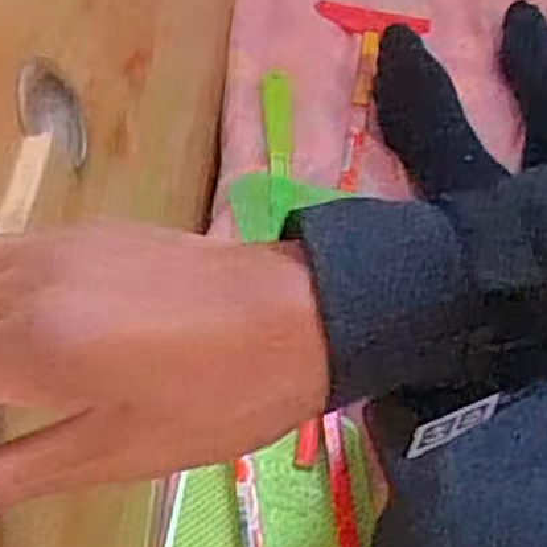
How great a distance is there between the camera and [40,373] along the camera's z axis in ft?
0.93

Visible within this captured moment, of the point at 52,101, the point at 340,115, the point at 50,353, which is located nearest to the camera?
the point at 50,353

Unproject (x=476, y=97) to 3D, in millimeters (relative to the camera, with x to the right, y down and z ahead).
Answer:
(194, -170, 913)

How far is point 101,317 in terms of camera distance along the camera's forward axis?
11.36 inches

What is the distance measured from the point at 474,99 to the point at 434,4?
14.1 centimetres

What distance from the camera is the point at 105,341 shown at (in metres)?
0.29

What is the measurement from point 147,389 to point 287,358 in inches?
1.64

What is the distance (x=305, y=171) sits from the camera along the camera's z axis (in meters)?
0.83

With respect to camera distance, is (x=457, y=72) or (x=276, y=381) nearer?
(x=276, y=381)

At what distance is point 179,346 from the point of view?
0.29 metres

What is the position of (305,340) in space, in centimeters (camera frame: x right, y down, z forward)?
(1.0, 2.0, 29.5)

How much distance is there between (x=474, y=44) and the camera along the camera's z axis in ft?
3.14

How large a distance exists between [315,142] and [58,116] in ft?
1.19

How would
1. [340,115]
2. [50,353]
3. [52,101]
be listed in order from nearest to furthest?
[50,353], [52,101], [340,115]

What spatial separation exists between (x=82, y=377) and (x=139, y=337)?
0.02 metres

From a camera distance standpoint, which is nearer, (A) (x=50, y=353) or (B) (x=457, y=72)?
(A) (x=50, y=353)

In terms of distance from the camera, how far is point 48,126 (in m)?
0.56

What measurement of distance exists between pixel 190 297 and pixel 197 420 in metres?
0.04

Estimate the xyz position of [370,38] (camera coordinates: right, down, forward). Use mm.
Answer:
(95, -228, 940)

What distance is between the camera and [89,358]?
0.29 m

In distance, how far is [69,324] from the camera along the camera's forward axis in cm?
28.7

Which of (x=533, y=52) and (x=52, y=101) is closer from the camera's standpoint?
(x=52, y=101)

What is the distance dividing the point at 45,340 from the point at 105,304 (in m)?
0.02
